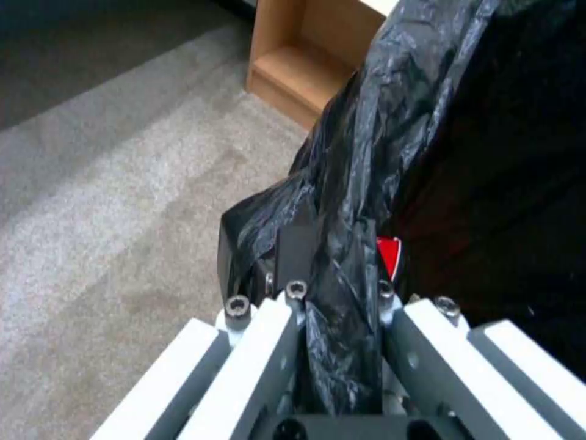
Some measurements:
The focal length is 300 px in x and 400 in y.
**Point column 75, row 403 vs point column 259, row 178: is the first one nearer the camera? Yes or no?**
yes

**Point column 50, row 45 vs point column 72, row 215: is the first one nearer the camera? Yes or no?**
no

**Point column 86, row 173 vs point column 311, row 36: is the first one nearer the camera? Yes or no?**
yes

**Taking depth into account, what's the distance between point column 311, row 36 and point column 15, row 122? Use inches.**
approx. 31.8 inches

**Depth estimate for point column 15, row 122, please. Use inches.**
approx. 21.8 inches

